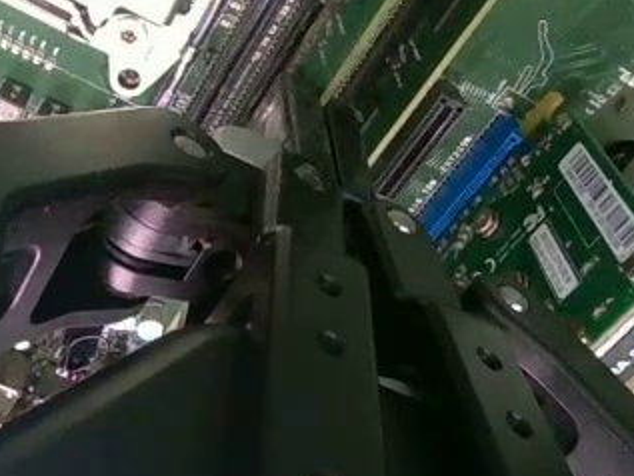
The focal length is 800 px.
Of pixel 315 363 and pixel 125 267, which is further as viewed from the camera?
pixel 125 267

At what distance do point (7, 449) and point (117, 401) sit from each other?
1.2cm

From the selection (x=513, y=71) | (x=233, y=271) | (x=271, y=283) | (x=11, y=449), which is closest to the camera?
(x=11, y=449)

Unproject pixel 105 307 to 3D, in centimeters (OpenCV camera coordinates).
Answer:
(-3.1, 1.0, 11.5)

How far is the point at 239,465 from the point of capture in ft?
0.23

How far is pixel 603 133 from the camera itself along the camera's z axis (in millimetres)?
171

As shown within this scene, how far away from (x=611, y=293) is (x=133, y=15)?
11.4 centimetres

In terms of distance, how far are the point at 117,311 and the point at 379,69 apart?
88 millimetres

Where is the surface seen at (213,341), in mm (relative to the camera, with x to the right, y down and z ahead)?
(-12, 11, 89)

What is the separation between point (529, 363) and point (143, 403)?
0.06 metres

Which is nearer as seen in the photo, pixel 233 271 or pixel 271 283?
pixel 271 283

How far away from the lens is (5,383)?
22.6cm

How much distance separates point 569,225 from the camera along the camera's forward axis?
6.43 inches

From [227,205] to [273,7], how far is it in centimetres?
7.3

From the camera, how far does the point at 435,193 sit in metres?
0.21

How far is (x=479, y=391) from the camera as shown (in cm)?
9.3

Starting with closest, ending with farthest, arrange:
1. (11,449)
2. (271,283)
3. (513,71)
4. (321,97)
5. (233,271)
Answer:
(11,449), (271,283), (233,271), (321,97), (513,71)

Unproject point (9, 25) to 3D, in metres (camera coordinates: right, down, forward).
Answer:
(-0.072, -0.050, 0.176)

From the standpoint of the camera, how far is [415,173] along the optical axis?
0.21m

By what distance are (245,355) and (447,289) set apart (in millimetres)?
45

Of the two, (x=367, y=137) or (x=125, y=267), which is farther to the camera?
(x=367, y=137)

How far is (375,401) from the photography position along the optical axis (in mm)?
83

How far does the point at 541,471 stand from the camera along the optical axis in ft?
0.28
